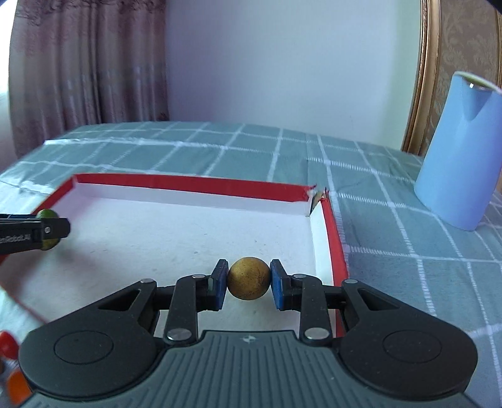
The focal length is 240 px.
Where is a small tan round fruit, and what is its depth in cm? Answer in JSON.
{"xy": [248, 279], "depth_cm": 12.3}
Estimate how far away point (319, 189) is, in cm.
24.0
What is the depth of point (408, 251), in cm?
21.4
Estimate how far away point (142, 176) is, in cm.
25.3
